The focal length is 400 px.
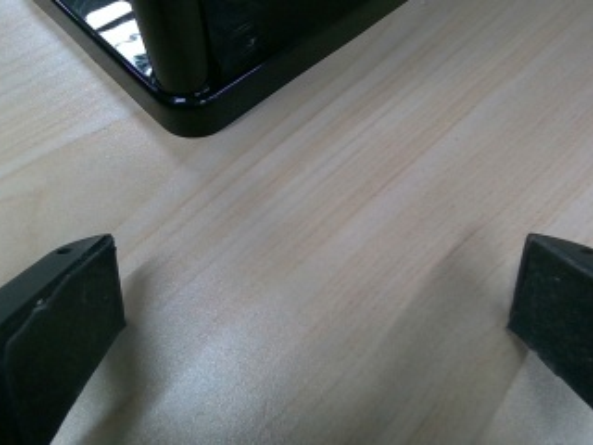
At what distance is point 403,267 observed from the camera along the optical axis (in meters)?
0.104

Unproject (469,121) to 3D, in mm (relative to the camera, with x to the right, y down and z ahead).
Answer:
(53, -31, 126)

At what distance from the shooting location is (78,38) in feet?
0.424

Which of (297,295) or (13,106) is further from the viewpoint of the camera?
(13,106)

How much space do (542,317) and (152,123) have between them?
0.111 meters

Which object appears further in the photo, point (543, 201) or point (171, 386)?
point (543, 201)

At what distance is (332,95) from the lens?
0.422ft

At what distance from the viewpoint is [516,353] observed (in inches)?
3.79

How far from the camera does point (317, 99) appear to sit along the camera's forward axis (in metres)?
0.128

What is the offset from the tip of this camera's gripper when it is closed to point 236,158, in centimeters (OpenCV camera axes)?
(-2.1, -2.6, 0.2)

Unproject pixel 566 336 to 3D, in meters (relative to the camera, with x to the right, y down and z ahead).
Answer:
(0.049, 0.021, 0.075)

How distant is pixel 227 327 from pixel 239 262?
17mm

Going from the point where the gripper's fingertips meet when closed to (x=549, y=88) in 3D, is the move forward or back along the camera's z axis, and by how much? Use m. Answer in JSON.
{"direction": "forward", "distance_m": 0.020}

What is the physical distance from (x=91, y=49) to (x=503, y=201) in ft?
0.440

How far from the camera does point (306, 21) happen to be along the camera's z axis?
12.7 cm

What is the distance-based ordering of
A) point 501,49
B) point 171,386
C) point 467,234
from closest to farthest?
1. point 171,386
2. point 467,234
3. point 501,49

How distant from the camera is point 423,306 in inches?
3.93

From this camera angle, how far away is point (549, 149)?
123 millimetres

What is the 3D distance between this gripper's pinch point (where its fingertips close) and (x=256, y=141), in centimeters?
3.6

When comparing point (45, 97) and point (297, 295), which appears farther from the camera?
point (45, 97)

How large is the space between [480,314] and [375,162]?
49mm

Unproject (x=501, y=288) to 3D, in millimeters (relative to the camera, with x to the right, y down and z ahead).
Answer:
(51, 16, 103)

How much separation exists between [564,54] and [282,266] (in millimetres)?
123

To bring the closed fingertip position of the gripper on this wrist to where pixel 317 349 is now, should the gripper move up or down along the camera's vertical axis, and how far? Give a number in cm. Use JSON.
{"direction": "down", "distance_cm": 2.2}

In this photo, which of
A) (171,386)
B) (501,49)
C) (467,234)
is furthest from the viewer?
(501,49)

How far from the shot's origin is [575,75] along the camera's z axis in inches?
5.40
